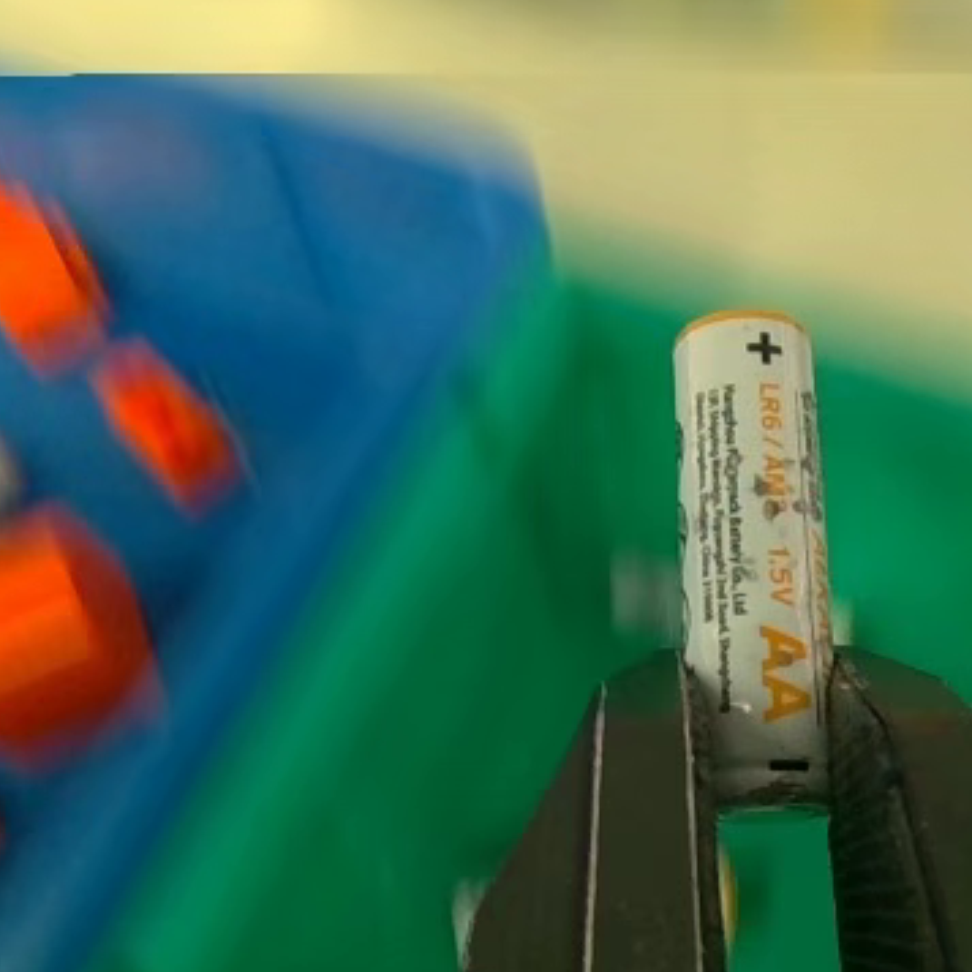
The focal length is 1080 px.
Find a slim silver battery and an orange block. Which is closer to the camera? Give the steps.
Slim silver battery: at (758, 603), depth ≈ 9.4 cm
Orange block: at (25, 643), depth ≈ 20.3 cm
Depths: 9.4 < 20.3
Answer: slim silver battery
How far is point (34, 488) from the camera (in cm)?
24.3
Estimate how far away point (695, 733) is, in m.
0.078
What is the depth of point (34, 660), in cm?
20.3
